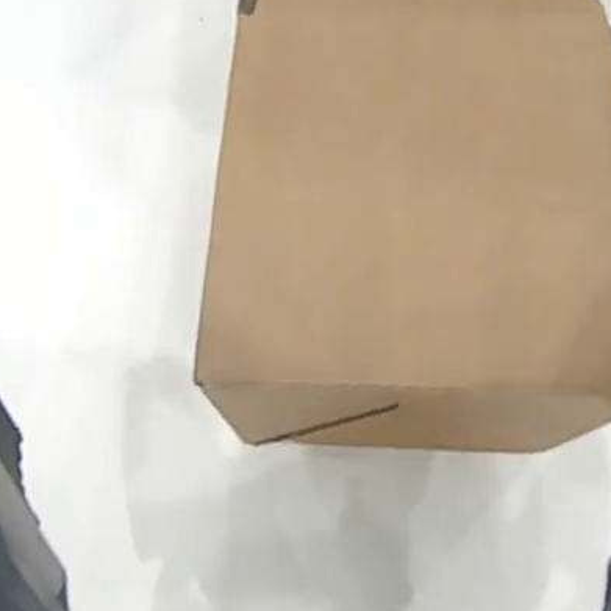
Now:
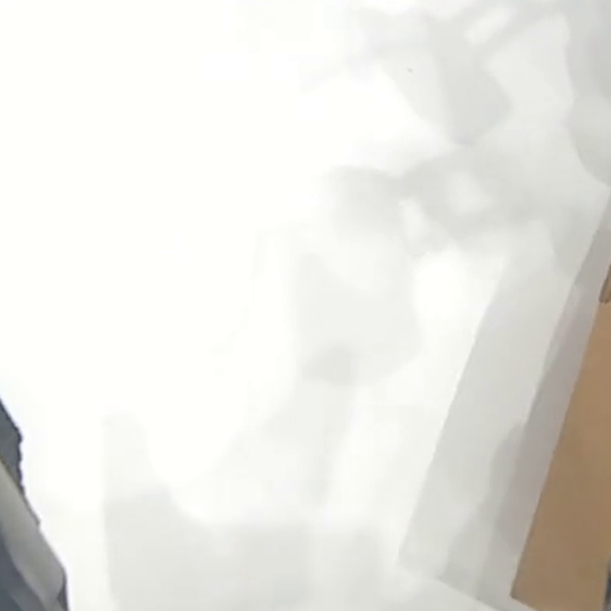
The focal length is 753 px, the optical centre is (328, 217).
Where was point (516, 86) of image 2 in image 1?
hidden
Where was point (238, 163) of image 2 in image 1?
[16, 165]
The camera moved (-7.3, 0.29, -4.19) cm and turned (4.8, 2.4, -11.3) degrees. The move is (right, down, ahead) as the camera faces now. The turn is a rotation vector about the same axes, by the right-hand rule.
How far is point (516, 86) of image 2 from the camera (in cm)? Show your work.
Same point in image 1: hidden, so can't triangulate
Depth by eye ≈ 31.0 cm
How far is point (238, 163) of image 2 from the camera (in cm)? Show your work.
Same point in image 1: (16, 165)
Lens distortion: small
With the camera's turn undone = (16, 165) rotated by (-4.8, -2.4, 11.3) degrees = (-9, 163)
Shift in x = -9 - 238 = -247 px
Pixels from centre = -9 - 328 = -337 px
Depth = (focal length · move right - pixels from centre · move ahead) / shift = (753 · (-7.3) - (-337) · (-4.19)) / (-247) = (-5496.9 - 1412.03) / (-247) = -6908.93 / (-247) = 28.0 cm
